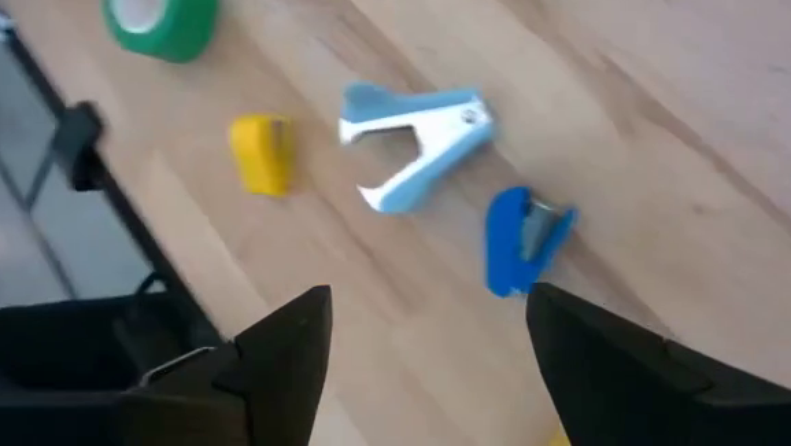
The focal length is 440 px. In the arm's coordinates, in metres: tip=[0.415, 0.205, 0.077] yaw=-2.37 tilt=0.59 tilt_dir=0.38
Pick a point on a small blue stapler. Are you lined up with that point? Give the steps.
Small blue stapler: at (524, 236)
Spot straight below the gripper: (499, 258)
Error right in the picture: about 0.008 m
Error up in the picture: about 0.008 m
Picture right, in the arm's axes = (cos(yaw), sin(yaw)) = (cos(-2.37), sin(-2.37)) = (-0.717, -0.697)
Picture up, in the arm's axes = (-sin(yaw), cos(yaw)) = (0.697, -0.717)
Move = error right * picture right + error up * picture up = 0.008 * (-0.717, -0.697) + 0.008 * (0.697, -0.717) = (0.000, -0.011) m
New position = tip + move = (0.415, 0.205) + (0.000, -0.011) = (0.415, 0.194) m
Length of the move = sqrt(0.000^2 + (-0.011)^2) = 0.011 m
Lined up (within 0.02 m)? 0.011 < 0.02, so yes
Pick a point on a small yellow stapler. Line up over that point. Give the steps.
Small yellow stapler: at (262, 151)
Spot straight below the gripper: (499, 258)
Error right in the picture: about -0.109 m
Error up in the picture: about 0.038 m
Picture right, in the arm's axes = (cos(yaw), sin(yaw)) = (cos(-2.37), sin(-2.37)) = (-0.717, -0.697)
Picture up, in the arm's axes = (-sin(yaw), cos(yaw)) = (0.697, -0.717)
Move = error right * picture right + error up * picture up = -0.109 * (-0.717, -0.697) + 0.038 * (0.697, -0.717) = (0.105, 0.049) m
New position = tip + move = (0.415, 0.205) + (0.105, 0.049) = (0.520, 0.254) m
Length of the move = sqrt(0.105^2 + 0.049^2) = 0.116 m
Lined up to begin with (within 0.02 m)? 0.116 >= 0.02, so no
